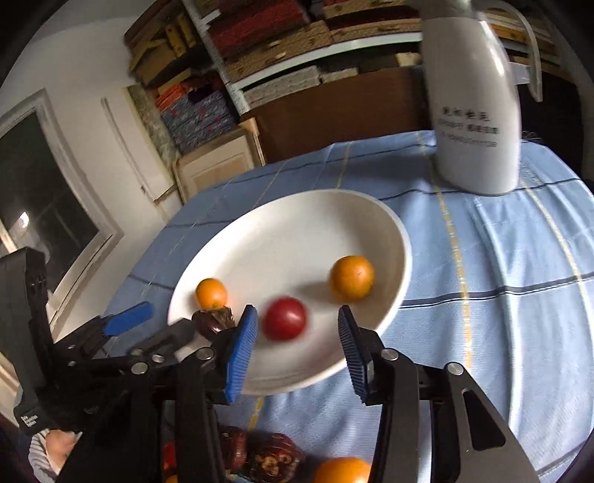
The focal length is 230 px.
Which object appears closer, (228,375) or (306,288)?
(228,375)

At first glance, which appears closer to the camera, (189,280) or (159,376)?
(159,376)

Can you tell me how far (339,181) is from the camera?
0.370 m

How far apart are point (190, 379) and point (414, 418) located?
0.069 m

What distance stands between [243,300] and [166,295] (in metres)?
0.166

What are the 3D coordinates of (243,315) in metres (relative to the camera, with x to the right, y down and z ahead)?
(-0.028, 0.031, 0.110)

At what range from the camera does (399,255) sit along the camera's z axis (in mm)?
175

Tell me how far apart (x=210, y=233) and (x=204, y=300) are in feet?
0.715

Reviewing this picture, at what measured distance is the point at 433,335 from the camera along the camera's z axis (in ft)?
0.476

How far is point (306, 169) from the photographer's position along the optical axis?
1.492 feet

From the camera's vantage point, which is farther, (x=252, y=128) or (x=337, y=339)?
(x=252, y=128)

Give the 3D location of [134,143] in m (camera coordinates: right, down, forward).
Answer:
(-1.013, -0.674, 1.026)

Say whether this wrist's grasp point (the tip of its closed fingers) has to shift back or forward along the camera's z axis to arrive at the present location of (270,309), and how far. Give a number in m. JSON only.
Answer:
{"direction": "forward", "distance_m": 0.042}

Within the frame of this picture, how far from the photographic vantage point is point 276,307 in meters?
0.170

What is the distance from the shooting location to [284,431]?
13.2cm

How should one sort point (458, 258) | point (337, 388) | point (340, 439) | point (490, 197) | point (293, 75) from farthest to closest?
point (293, 75) → point (490, 197) → point (458, 258) → point (337, 388) → point (340, 439)

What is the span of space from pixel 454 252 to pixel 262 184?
400 mm

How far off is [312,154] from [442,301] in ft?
1.447

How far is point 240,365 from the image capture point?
0.261ft

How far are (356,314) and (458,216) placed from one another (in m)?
0.172

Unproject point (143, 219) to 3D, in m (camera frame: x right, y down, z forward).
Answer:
(-0.948, -0.207, 1.151)

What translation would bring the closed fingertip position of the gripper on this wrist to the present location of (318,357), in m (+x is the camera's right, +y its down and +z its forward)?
(0.014, 0.041, 0.029)

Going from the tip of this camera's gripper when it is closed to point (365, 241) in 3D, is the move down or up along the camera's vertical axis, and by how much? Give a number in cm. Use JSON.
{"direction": "up", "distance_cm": 4.9}

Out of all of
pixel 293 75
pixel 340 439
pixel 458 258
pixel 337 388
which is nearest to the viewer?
pixel 340 439

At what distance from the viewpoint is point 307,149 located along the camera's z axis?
1048 mm

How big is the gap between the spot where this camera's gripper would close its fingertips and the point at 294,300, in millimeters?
47

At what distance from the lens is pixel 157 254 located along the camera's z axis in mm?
437
